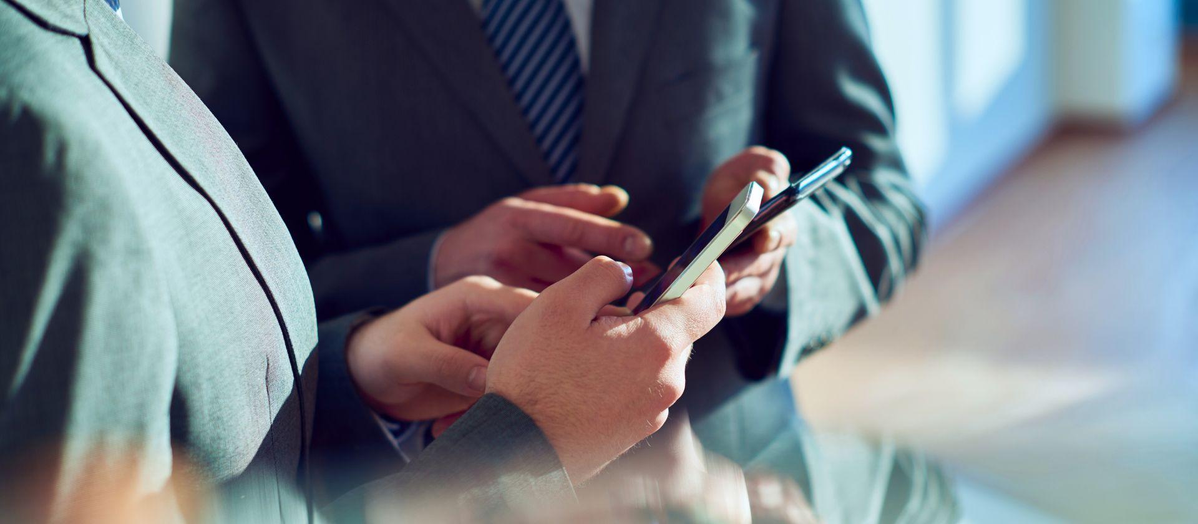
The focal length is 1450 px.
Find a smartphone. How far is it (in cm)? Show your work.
Position in the image: (797, 193)
Opposite edges: (729, 247), (852, 151)
Size in the image = √((852 − 729)² + (247 − 151)²) = 156 px
True size ≈ 10.5 cm
Distance = focal length × true size ÷ size in the image = 1450 × 10.5 ÷ 156 = 97.6 cm
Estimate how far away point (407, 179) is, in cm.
128.1
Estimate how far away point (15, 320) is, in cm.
75.7
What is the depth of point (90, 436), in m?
0.773
